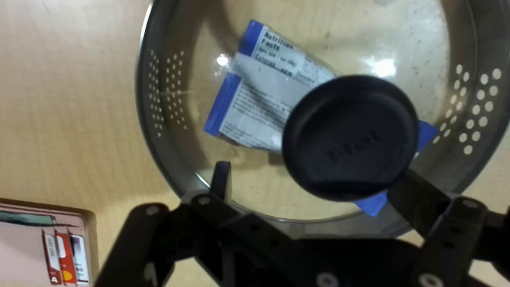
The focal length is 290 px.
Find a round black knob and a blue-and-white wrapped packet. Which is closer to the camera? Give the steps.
Round black knob: at (350, 135), depth: about 12.1 cm
Blue-and-white wrapped packet: at (263, 92), depth: about 17.2 cm
Compare the depths: 12.1 < 17.2
Closer to the camera: round black knob
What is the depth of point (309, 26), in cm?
17.3
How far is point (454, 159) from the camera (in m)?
0.202
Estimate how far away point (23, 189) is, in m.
0.217
